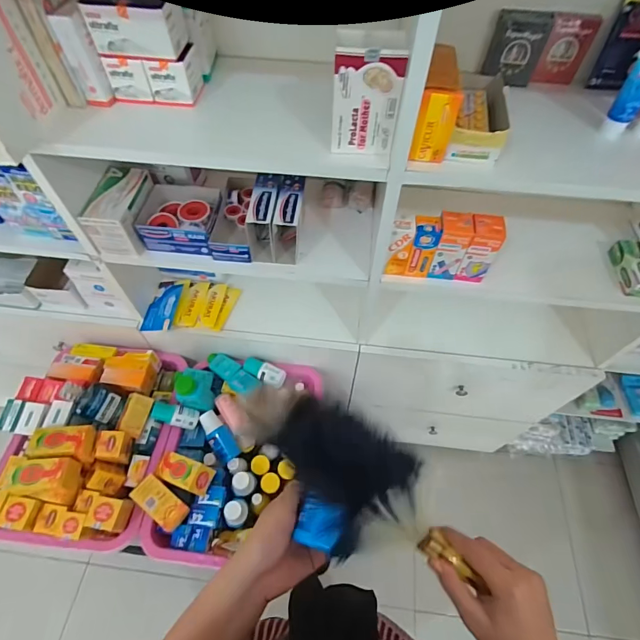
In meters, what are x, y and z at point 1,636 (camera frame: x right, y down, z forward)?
(-1.143, 1.135, 1.411)

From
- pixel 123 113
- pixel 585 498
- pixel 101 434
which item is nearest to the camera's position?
pixel 123 113

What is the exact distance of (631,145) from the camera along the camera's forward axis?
527 millimetres

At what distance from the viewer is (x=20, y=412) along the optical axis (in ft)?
2.509

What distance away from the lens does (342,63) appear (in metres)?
0.410

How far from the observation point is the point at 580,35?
1.775 feet

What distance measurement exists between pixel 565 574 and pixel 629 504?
0.298 metres

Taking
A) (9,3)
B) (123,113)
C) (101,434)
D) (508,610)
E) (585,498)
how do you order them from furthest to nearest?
1. (585,498)
2. (101,434)
3. (123,113)
4. (9,3)
5. (508,610)

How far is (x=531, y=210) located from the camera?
79.8cm

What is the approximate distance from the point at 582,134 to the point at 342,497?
21.87 inches

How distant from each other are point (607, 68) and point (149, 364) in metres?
0.973

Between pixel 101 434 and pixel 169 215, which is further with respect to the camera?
pixel 101 434

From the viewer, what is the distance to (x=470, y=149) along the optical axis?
47.4 cm

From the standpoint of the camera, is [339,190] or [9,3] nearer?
[9,3]

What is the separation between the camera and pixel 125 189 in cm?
65.0

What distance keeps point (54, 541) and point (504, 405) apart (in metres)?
0.985

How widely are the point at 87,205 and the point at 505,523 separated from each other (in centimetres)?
142.3

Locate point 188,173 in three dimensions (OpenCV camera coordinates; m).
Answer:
(-0.241, -0.267, 0.719)

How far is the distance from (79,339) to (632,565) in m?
1.661

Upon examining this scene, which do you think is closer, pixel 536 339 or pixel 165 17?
pixel 165 17

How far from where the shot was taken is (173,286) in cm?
88.8

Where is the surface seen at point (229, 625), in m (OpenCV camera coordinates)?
(-0.076, 0.256, 0.329)

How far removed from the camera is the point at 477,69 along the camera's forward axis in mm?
600
